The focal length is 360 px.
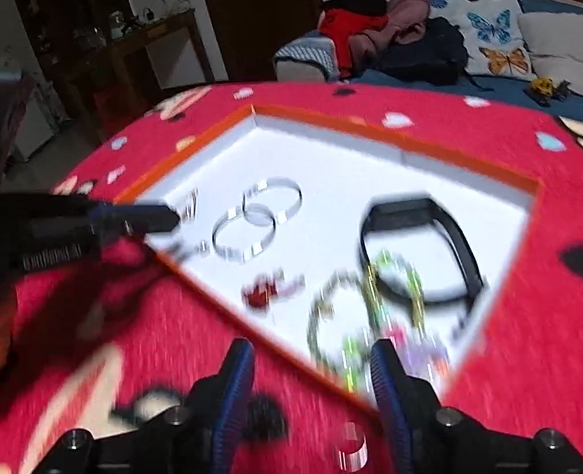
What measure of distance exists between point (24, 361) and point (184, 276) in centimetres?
18.1

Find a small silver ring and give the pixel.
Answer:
[351,446]

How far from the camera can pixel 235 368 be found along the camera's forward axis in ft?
0.334

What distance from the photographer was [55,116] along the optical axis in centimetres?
371.0

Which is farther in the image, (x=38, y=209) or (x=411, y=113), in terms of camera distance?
(x=411, y=113)

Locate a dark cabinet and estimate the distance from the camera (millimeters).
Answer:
[82,15], 2997 millimeters

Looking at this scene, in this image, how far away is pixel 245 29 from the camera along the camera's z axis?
2.270 m

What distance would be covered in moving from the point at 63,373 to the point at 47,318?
0.236ft

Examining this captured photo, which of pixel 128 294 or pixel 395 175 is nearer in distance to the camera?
pixel 128 294

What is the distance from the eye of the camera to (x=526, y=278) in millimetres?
186

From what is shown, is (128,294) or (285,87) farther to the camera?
(285,87)

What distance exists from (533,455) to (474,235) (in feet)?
0.582

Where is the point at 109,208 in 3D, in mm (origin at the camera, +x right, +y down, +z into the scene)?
(-117, -19, 207)

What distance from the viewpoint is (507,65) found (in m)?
1.152

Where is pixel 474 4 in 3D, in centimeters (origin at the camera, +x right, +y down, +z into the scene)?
(77.8, -105.1, 116.9)

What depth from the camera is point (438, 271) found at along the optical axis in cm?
20.2

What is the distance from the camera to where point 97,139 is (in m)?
2.685

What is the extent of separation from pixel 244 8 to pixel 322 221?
8.256 feet

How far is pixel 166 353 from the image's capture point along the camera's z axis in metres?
0.205
